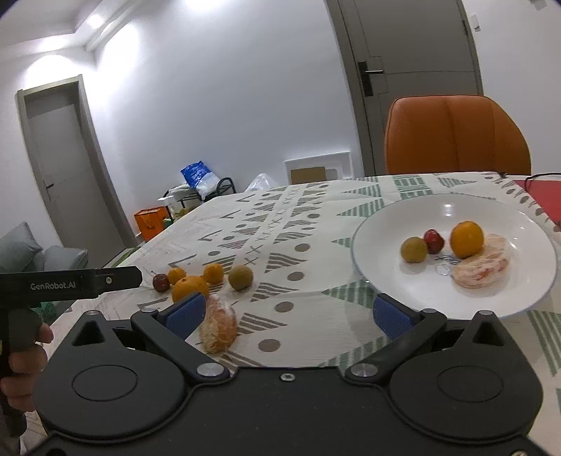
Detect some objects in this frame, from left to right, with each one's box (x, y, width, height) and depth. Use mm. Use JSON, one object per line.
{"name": "orange box", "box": [134, 206, 35, 36], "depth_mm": 2334}
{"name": "orange fruit", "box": [167, 267, 19, 18], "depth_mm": 310}
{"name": "orange fruit", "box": [172, 276, 38, 27], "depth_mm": 251}
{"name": "blue plastic bag", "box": [181, 161, 38, 39], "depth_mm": 1907}
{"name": "orange fruit", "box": [202, 263, 22, 22], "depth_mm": 298}
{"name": "green olive fruit", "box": [228, 265, 25, 25], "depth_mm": 276}
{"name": "clear plastic bag", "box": [245, 173, 34, 19], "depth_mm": 1734}
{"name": "gray door", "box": [328, 0, 154, 174], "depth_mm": 1189}
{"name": "white plate", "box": [352, 194, 205, 125], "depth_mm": 276}
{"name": "brown leather chair", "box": [385, 95, 146, 80], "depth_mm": 622}
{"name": "green olive fruit", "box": [400, 237, 28, 26], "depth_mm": 230}
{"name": "orange fruit", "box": [450, 221, 34, 38], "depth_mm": 207}
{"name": "peeled citrus segment", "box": [452, 234, 58, 54], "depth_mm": 176}

